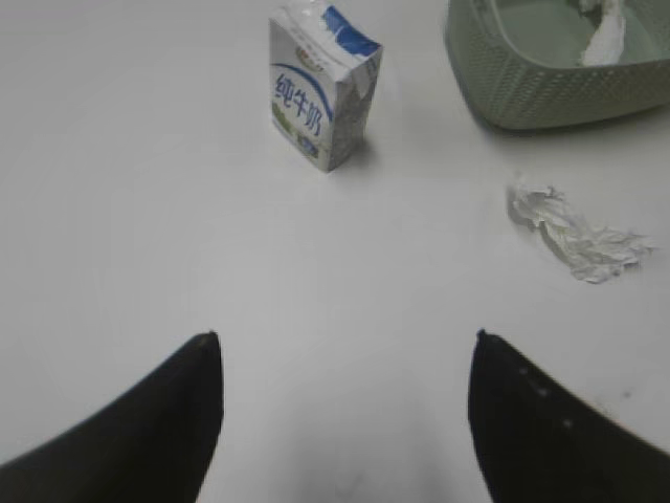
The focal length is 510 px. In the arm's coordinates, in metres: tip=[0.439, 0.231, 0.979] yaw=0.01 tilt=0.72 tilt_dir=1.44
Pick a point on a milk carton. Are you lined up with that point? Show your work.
Milk carton: at (325, 63)
Spot straight below the gripper: (301, 408)
Error right in the picture ≈ 0.004 m
Error up in the picture ≈ 0.189 m
Picture right, in the arm's axes = (cos(yaw), sin(yaw)) = (cos(0.01), sin(0.01)) = (1.000, 0.010)
Picture up, in the arm's axes = (-sin(yaw), cos(yaw)) = (-0.010, 1.000)
Move = error right * picture right + error up * picture up = 0.004 * (1.000, 0.010) + 0.189 * (-0.010, 1.000) = (0.002, 0.189) m
New position = tip + move = (0.439, 0.231) + (0.002, 0.189) = (0.441, 0.420) m
Length of the move = sqrt(0.002^2 + 0.189^2) = 0.189 m
Lined up (within 0.02 m)? 0.189 >= 0.02, so no
